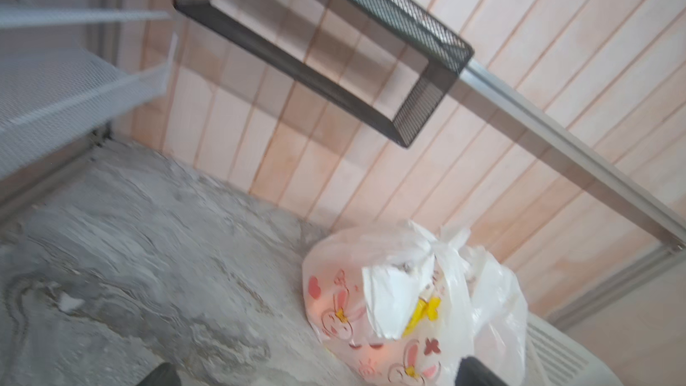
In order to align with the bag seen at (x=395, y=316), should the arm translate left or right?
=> Right.
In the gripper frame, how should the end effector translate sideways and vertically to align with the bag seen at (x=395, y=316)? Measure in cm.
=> 7.5 cm to the right / 12.5 cm down.
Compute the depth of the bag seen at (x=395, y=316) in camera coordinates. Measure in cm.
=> 28.0 cm.
